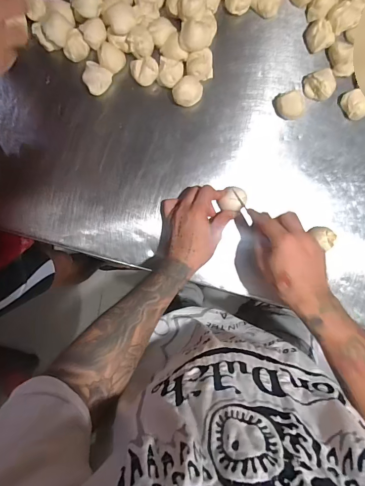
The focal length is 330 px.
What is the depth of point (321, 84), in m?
0.501
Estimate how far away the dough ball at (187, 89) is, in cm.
52.8
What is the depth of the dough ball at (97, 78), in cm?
53.8
